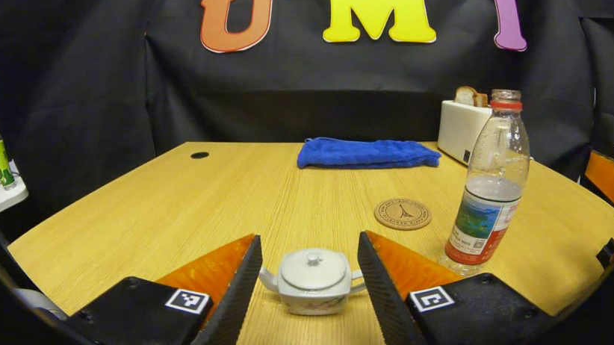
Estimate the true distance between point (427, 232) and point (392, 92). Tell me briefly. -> The distance separating point (427, 232) and point (392, 92) is roughly 47.1 centimetres.
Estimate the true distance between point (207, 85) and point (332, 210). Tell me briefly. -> The distance separating point (207, 85) and point (332, 210) is roughly 63.6 centimetres.
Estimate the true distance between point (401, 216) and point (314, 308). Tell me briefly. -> The distance separating point (401, 216) and point (314, 308) is roughly 21.8 centimetres.
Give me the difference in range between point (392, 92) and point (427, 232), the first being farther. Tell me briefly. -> Taking point (427, 232) as the reference, point (392, 92) is farther away by 30.7 centimetres.
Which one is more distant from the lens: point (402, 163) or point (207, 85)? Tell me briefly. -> Between point (207, 85) and point (402, 163), the one that lies farther from the camera is point (207, 85).
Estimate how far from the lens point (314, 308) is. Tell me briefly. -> In camera coordinates, point (314, 308) has a depth of 17.1 centimetres.
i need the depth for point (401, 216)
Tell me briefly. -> The distance from the camera to point (401, 216) is 33.4 centimetres.
